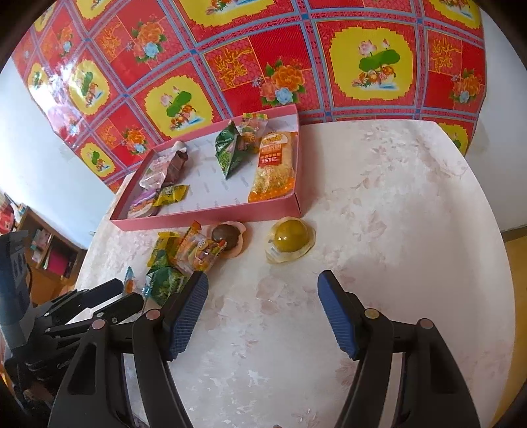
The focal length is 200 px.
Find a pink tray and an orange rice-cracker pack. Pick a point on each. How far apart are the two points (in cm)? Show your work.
Pink tray: at (277, 208), depth ≈ 17.1 cm
Orange rice-cracker pack: at (273, 181), depth ≈ 19.4 cm
Difference in the image plane ≈ 2.8 cm
Depth difference = 19.4 − 17.1 = 2.3 cm
Straight-line distance = √(difference in the image plane² + depth difference²) = √(2.8² + 2.3²) = 3.6 cm
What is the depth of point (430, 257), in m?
0.117
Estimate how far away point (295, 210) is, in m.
0.170
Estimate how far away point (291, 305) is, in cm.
14.0
